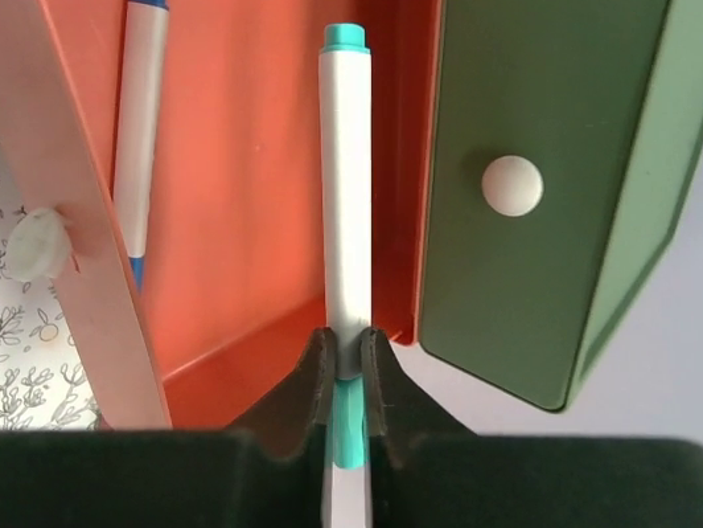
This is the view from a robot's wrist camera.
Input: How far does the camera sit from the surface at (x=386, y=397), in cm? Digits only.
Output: 9.2
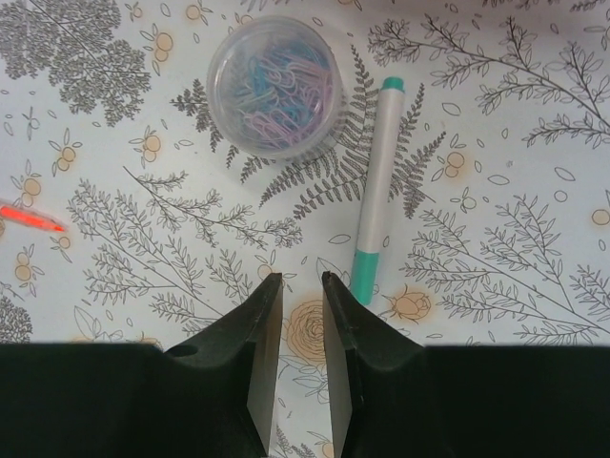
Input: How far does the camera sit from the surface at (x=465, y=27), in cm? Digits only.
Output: 19.2
